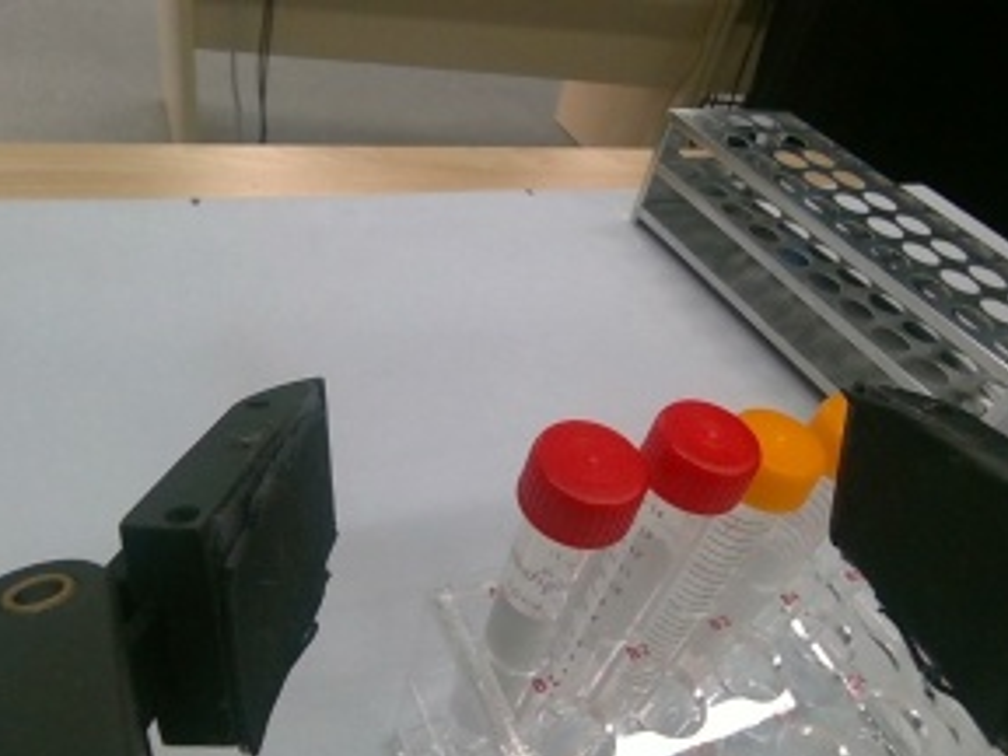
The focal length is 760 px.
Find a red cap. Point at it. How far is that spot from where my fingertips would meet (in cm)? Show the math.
Where the fingertips would meet: at (574, 433), depth ~ 11.2 cm
Red cap: at (582, 481), depth ~ 12.5 cm
Forward = object depth - fingertip depth = 12.5 - 11.2 = 1.3 cm
Right of the fingertips ~ 0.3 cm
Down from the fingertips ~ 0.8 cm
Distance = sqrt(forward**2 + right**2 + down**2) = sqrt(1.3**2 + 0.3**2 + 0.8**2) = 1.6 cm
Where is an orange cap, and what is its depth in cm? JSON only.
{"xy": [792, 463], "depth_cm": 15.0}
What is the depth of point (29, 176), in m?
0.411
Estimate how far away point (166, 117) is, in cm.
192.1
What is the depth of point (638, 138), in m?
2.018
